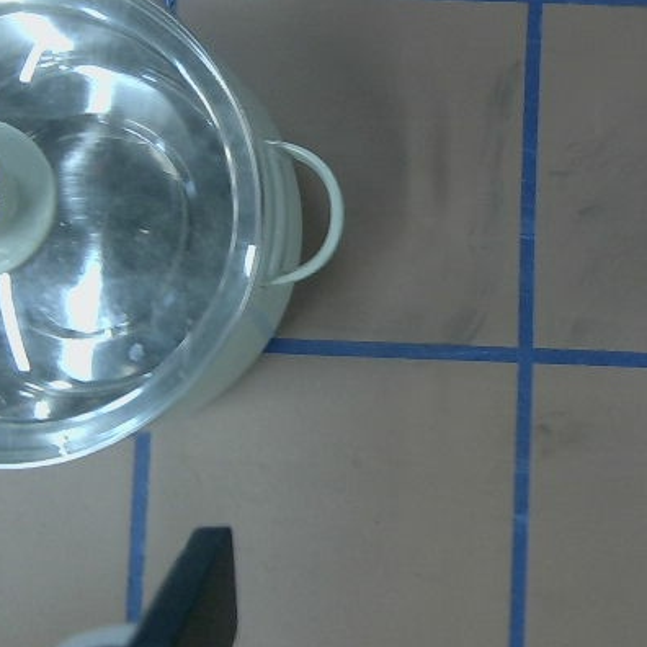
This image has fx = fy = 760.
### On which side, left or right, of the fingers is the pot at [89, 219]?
Left

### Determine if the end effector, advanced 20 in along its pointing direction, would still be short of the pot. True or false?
False

